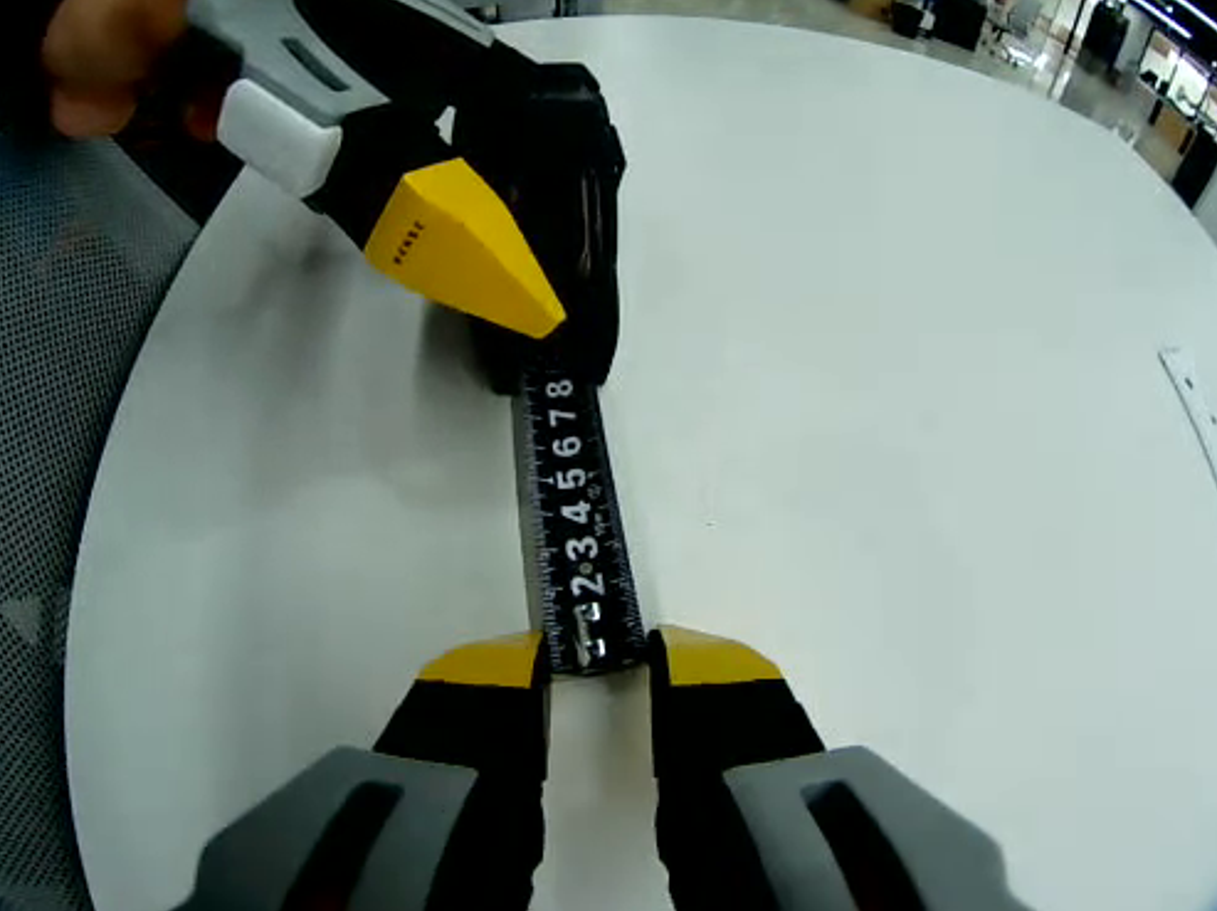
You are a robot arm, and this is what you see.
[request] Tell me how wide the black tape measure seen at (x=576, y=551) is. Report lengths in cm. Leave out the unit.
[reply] 2.4
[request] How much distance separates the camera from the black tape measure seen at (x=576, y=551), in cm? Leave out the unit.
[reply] 12.5
